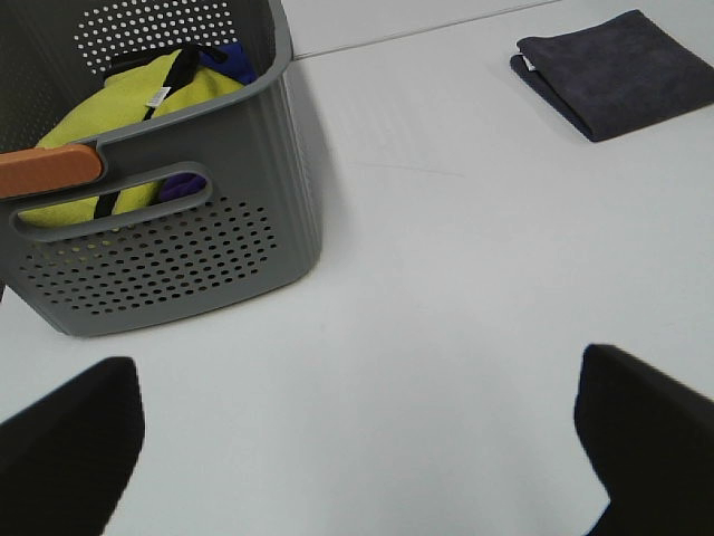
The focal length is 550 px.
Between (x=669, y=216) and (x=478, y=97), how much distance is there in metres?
0.222

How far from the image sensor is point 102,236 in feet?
1.131

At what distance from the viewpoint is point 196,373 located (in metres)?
0.404

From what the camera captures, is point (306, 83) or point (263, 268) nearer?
point (263, 268)

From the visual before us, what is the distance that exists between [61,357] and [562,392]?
367 millimetres

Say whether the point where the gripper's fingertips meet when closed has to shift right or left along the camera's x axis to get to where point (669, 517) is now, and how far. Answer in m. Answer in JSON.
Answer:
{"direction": "right", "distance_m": 0.051}

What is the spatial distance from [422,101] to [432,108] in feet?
0.057

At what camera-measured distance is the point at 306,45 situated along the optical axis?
2.237 ft

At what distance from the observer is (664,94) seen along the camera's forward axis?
20.57 inches

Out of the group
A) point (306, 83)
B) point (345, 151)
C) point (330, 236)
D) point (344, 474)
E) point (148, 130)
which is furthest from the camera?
point (306, 83)

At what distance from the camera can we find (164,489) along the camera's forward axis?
351mm

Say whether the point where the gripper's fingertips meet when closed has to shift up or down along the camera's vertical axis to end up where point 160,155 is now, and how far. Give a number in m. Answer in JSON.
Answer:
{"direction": "up", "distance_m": 0.080}

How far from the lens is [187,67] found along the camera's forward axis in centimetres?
50.0

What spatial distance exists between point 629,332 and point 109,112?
17.40 inches

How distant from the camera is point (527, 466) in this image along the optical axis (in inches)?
13.15

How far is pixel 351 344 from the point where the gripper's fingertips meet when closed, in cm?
28.6

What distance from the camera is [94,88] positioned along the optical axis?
1.972 ft

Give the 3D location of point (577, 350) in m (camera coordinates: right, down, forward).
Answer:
(0.151, 0.072, 0.377)

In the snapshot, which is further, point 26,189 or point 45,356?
point 45,356

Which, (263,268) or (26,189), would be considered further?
(263,268)

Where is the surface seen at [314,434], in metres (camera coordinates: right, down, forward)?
(-0.027, 0.126, 0.364)

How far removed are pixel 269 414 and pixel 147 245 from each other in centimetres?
14.0

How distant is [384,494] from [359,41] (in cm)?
52.3

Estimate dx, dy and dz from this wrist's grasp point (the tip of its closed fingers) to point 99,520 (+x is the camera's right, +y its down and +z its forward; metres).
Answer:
(-0.047, 0.020, -0.018)

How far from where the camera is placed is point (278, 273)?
0.423 m

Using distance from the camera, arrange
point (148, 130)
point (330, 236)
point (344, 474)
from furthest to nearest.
point (330, 236)
point (344, 474)
point (148, 130)

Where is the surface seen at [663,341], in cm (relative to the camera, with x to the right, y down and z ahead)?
(20.9, 6.6, 37.7)
